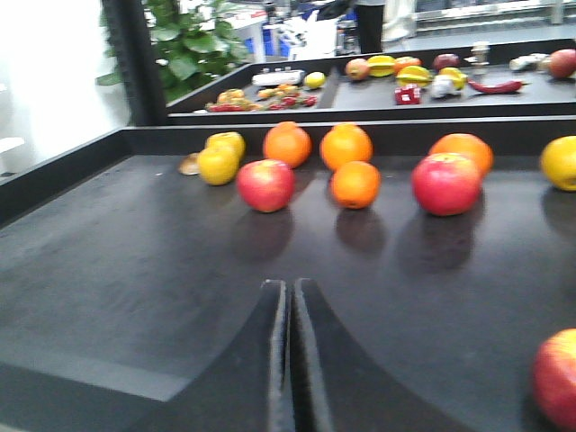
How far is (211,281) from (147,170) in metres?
0.523

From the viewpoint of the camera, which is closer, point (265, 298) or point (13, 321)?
point (265, 298)

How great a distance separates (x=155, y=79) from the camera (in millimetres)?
1140

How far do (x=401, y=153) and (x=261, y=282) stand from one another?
47.9 centimetres

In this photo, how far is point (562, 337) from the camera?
348mm

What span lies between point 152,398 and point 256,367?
35.7 centimetres

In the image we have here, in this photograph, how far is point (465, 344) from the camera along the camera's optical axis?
1.462ft

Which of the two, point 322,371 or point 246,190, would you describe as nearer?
point 322,371

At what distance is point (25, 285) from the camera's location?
0.646 meters

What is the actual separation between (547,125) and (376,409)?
89.3cm

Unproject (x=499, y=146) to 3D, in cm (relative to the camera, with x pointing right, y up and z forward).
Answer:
(40.6, 10.8, 85.5)

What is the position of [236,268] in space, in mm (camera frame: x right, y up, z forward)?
(-69, -92, 621)

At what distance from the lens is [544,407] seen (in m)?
0.339

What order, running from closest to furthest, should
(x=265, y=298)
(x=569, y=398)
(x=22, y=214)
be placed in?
1. (x=265, y=298)
2. (x=569, y=398)
3. (x=22, y=214)

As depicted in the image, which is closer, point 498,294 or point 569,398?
point 569,398

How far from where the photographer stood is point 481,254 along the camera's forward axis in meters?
0.578

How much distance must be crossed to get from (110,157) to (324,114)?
0.532 meters

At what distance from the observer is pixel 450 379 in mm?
410

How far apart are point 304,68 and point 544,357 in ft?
4.991

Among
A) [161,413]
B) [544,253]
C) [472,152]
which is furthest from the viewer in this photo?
[472,152]

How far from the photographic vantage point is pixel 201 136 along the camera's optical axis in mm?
1071

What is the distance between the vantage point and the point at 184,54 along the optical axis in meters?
2.449

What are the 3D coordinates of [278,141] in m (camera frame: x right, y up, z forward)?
(-0.015, 0.124, 0.903)
